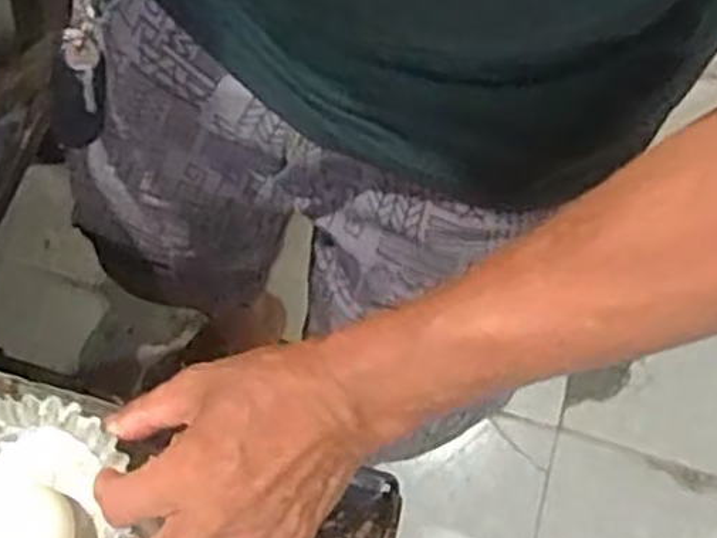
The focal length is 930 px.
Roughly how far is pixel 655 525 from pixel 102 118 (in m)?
0.911

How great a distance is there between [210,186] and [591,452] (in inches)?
30.74

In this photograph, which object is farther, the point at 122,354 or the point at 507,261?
the point at 122,354

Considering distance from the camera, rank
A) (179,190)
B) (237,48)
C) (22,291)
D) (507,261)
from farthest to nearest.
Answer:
(22,291) → (179,190) → (237,48) → (507,261)

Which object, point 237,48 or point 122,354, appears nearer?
point 237,48

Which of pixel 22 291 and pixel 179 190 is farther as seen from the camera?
pixel 22 291

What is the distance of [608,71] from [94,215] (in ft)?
1.458

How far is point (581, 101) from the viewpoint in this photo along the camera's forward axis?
18.74 inches

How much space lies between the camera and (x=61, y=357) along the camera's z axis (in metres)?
1.151

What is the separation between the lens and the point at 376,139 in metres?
0.501

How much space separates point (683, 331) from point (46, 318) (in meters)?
0.960

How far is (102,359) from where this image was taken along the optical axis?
3.816ft

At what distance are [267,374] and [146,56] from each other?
223 mm

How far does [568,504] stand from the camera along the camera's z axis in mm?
1197

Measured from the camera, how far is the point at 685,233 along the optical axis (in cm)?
33.9

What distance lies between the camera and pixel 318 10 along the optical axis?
1.256ft

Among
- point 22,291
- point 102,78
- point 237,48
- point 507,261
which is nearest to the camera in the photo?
point 507,261

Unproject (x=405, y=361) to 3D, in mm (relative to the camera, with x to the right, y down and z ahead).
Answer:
(19, 40, 403)

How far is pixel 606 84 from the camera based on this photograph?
47.2 cm

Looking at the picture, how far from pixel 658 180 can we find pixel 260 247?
0.465 meters

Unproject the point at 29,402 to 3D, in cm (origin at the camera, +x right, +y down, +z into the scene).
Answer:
(-16.3, 6.5, 44.1)

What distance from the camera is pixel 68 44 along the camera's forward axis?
54.6 cm

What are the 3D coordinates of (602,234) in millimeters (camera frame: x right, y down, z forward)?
(84, -10, 359)
